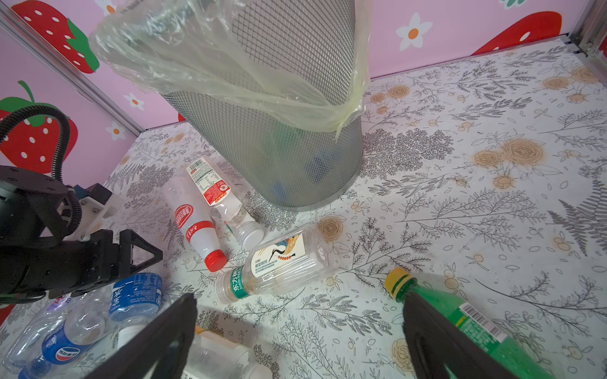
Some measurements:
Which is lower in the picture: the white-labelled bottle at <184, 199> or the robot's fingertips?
the robot's fingertips
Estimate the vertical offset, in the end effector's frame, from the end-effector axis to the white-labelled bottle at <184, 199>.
4.4 in down
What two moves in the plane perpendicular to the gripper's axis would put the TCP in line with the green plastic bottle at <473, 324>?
5.7 in right, 3.5 in down
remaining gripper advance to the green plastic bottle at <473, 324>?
1.8 in
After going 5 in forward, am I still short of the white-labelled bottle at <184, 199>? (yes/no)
yes
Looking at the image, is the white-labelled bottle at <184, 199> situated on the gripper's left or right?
left
